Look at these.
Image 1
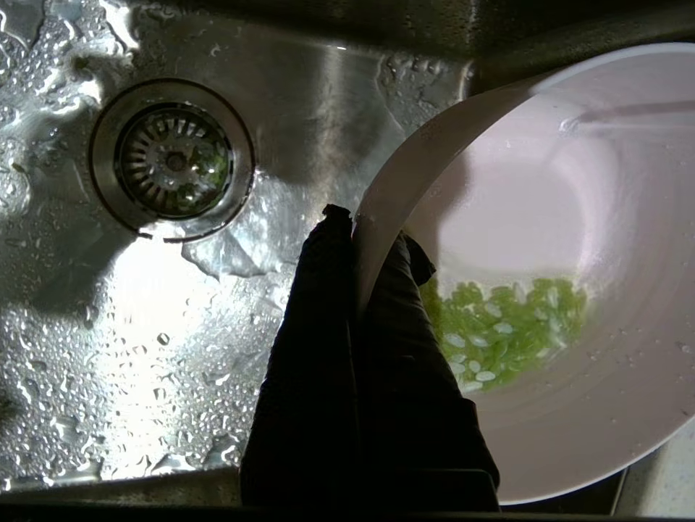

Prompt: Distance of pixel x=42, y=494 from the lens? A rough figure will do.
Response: Around 36 centimeters.

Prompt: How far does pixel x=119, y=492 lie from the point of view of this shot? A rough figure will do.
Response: Around 39 centimeters.

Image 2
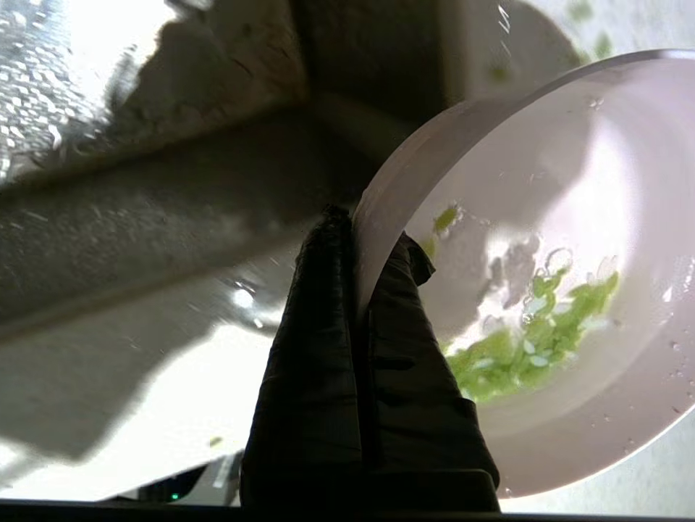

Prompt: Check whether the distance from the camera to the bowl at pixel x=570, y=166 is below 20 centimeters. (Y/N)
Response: Y.

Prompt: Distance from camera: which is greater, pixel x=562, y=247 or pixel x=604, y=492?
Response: Pixel x=604, y=492.

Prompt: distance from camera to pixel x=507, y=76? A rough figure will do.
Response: Around 22 centimeters.

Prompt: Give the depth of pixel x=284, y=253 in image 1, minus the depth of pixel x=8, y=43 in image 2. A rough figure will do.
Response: 10 centimeters.

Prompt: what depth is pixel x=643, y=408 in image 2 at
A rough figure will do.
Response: Around 18 centimeters.

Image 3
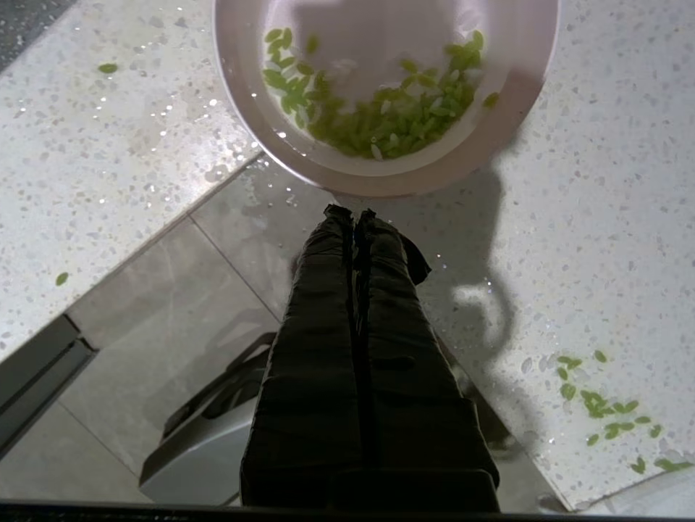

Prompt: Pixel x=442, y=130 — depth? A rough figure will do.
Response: Around 21 centimeters.

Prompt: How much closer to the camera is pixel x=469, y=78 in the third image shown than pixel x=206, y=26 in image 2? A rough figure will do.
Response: 11 centimeters.

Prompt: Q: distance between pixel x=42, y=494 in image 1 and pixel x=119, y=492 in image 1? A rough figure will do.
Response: Around 6 centimeters.

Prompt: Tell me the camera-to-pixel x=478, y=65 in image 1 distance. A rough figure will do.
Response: Around 39 centimeters.

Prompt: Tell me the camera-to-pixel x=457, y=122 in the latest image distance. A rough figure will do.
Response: Around 21 centimeters.

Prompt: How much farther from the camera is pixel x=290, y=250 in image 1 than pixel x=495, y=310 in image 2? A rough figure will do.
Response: 22 centimeters.

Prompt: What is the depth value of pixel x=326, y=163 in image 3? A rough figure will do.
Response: Around 21 centimeters.

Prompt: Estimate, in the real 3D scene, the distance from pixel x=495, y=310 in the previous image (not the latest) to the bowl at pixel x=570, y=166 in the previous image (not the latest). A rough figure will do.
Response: Around 5 centimeters.

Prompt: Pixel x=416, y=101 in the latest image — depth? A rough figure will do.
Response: Around 21 centimeters.

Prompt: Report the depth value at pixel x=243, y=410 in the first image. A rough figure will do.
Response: Around 41 centimeters.

